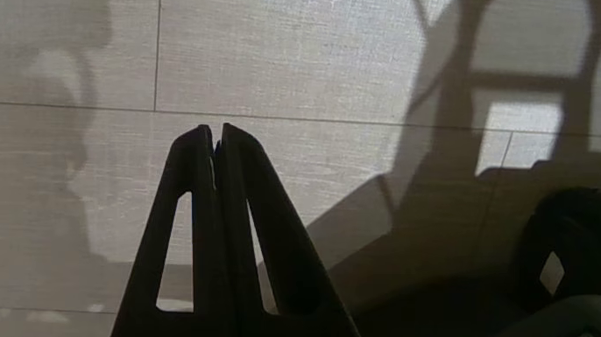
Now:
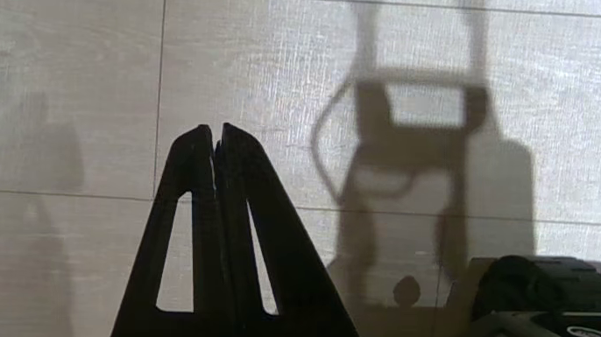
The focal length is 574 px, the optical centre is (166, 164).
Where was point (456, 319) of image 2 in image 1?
[501, 244]
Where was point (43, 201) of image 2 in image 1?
[19, 113]
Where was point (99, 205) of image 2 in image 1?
[88, 117]
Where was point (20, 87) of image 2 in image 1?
out of view
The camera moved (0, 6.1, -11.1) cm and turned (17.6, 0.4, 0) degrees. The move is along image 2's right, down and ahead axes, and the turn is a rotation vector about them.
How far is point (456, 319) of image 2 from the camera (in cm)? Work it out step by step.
In image 1: (501, 244)
Lens distortion: small
Without the rotation = (501, 244) rotated by (-17.6, -0.4, 0) degrees = (528, 437)
Parallax in y = 437 - 319 = 118 px
Pixels from centre = 437 - 164 = 273 px
Depth = (focal length * move down - pixels from centre * move ahead) / parallax = (574 * 6.1 - 273 * (-11.1)) / 118 = (3501.4 - (-3030.3)) / 118 = 6531.7 / 118 = 55.4 cm
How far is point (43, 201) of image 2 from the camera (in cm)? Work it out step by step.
In image 1: (19, 113)
Lens distortion: small
Without the rotation = (19, 113) rotated by (-17.6, -0.4, 0) degrees = (12, 292)
Parallax in y = 292 - 201 = 91 px
Pixels from centre = 292 - 164 = 128 px
Depth = (focal length * move down - pixels from centre * move ahead) / parallax = (574 * 6.1 - 128 * (-11.1)) / 91 = (3501.4 - (-1420.8)) / 91 = 4922.2 / 91 = 54.1 cm
